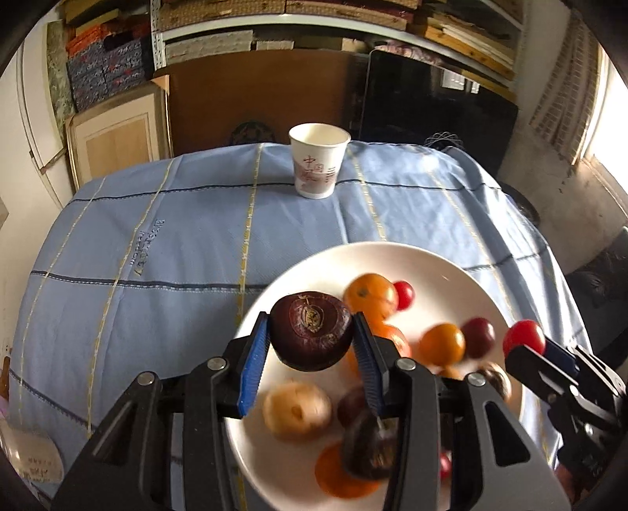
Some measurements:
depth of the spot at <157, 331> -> 7.3 in.
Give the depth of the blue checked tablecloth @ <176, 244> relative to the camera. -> 9.8 in.
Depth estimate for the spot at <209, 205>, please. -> 11.5 in.
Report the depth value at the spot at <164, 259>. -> 9.2 in.
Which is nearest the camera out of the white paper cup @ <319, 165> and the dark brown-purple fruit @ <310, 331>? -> The dark brown-purple fruit.
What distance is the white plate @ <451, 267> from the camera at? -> 8.3 in.
